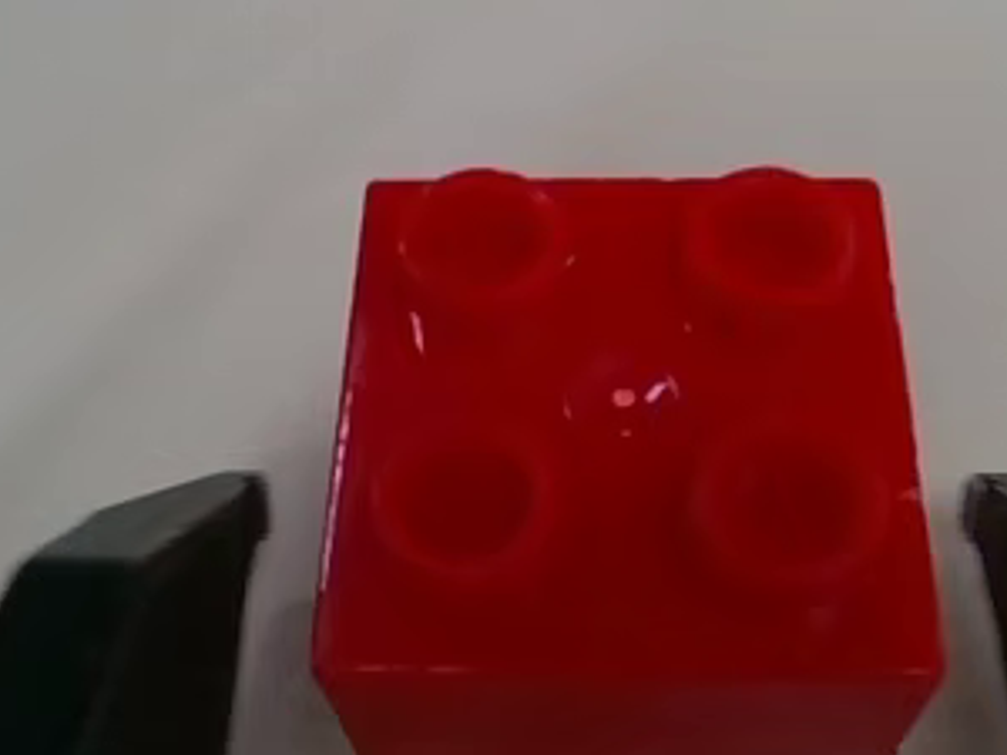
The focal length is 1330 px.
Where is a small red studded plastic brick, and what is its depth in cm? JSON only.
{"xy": [636, 505], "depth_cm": 7.6}
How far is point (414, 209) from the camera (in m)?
0.085
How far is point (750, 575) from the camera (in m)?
0.070
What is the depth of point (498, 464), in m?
0.077
